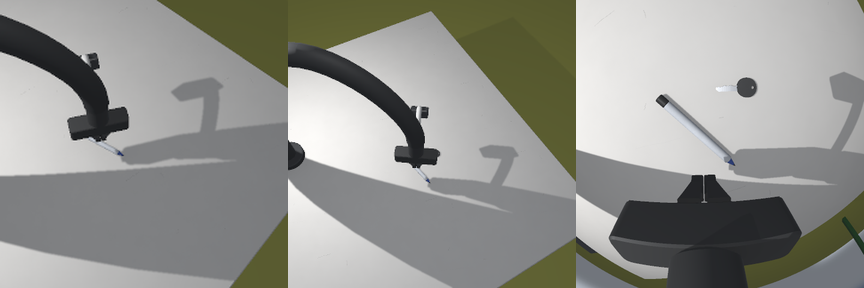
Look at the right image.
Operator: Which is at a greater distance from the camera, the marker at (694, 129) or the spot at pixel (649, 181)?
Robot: the spot at pixel (649, 181)
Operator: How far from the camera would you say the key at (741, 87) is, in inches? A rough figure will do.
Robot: about 7in
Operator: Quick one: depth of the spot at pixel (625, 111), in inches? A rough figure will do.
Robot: about 7in
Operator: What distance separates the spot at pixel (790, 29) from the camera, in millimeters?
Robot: about 148mm
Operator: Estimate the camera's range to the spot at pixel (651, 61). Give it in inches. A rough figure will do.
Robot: about 6in
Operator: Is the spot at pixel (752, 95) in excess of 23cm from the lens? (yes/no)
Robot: no
